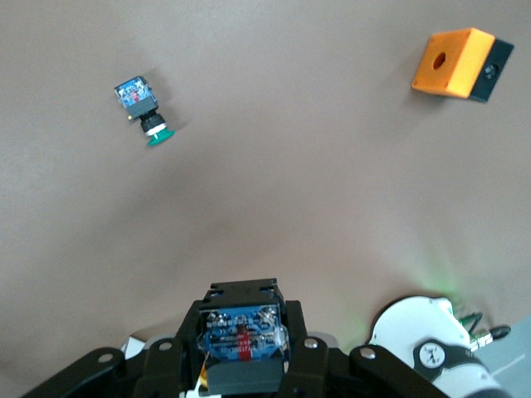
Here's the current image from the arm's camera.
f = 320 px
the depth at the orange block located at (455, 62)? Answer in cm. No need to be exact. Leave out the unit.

39

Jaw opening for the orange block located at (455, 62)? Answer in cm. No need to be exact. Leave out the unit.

10

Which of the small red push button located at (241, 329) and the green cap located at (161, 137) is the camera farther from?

green cap

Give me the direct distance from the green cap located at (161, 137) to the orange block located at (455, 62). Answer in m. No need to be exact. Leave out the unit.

0.37

